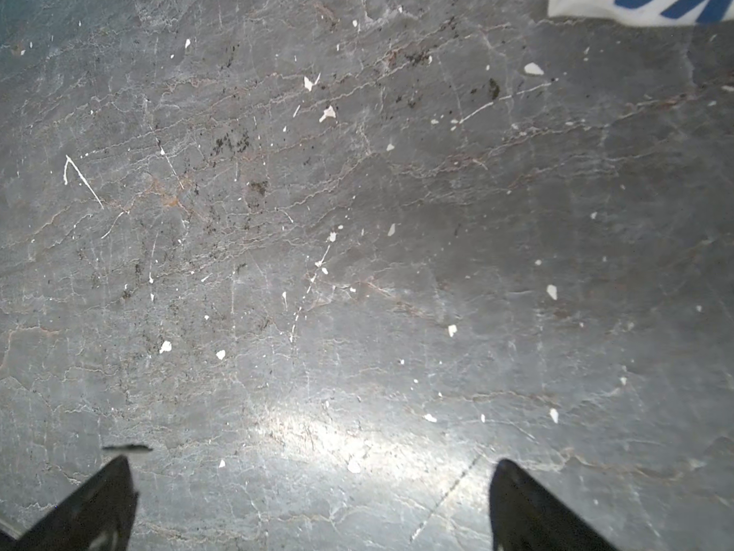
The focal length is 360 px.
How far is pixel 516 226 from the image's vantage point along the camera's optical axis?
195 mm

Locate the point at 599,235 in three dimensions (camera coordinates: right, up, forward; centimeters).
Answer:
(10.8, 1.8, 18.7)

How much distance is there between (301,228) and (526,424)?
0.158 metres

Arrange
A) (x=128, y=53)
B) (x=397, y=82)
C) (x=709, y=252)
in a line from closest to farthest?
(x=709, y=252) < (x=397, y=82) < (x=128, y=53)

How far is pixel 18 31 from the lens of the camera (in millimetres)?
298

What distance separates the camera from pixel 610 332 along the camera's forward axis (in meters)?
0.186

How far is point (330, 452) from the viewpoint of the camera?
8.71 inches

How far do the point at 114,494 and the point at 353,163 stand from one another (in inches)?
7.26

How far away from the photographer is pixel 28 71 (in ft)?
0.960

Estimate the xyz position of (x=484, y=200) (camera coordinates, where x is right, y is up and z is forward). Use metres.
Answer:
(0.060, 0.037, 0.199)

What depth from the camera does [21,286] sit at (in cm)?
29.9

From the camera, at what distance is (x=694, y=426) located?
0.589ft

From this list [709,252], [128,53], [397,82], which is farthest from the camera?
[128,53]

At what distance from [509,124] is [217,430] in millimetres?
253

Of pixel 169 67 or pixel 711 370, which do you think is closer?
pixel 711 370

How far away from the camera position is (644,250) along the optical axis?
0.600 ft

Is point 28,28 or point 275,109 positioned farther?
point 28,28

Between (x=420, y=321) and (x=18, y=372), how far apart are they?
377 mm

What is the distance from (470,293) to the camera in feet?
0.660

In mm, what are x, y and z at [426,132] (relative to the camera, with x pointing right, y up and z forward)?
(32, 75, 205)

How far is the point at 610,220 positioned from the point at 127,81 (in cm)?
33.2

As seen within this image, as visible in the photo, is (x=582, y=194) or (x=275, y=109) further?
(x=275, y=109)

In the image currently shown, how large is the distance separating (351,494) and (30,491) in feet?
1.047
